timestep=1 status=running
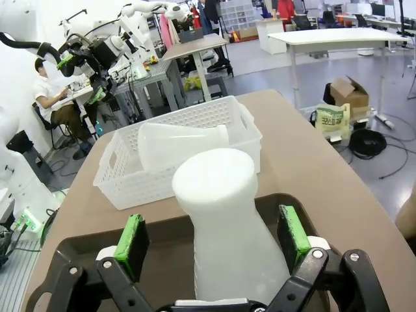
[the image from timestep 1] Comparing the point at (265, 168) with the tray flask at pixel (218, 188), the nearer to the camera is the tray flask at pixel (218, 188).
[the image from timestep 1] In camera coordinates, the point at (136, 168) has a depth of 51.1cm.
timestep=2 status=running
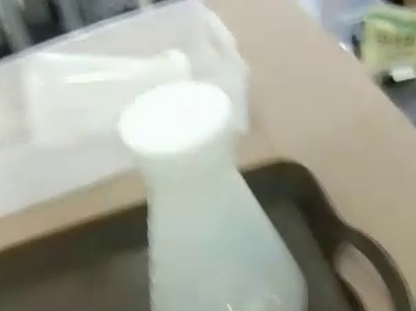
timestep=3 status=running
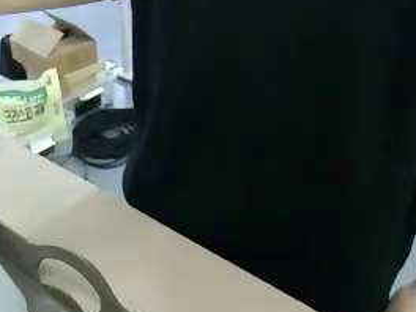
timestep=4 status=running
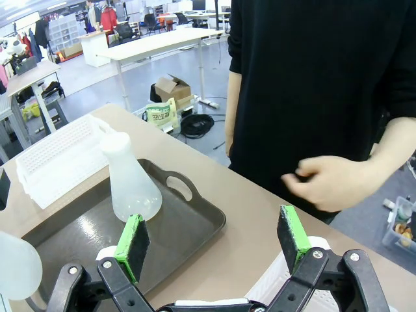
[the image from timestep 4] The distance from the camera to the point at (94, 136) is 70.5cm.
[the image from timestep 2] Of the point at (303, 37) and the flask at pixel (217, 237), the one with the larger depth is the point at (303, 37).
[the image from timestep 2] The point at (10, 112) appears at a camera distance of 59.8cm.
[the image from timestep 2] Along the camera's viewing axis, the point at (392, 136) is 44.0cm out.
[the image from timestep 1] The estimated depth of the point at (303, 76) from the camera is 321.3cm.
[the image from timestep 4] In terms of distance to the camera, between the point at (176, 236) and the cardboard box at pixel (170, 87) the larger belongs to the cardboard box at pixel (170, 87).
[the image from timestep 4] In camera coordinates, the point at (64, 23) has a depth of 479.6cm.
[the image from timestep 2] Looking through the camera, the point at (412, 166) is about 40.5cm away.
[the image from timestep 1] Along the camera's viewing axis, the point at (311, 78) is 309.0cm out.
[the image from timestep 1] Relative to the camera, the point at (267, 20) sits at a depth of 426.0cm.
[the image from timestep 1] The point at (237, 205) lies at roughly 11.7cm from the camera.
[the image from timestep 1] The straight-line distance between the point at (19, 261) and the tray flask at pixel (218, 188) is 79.6cm.
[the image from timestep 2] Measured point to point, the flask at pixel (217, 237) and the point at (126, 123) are 7.3cm apart.
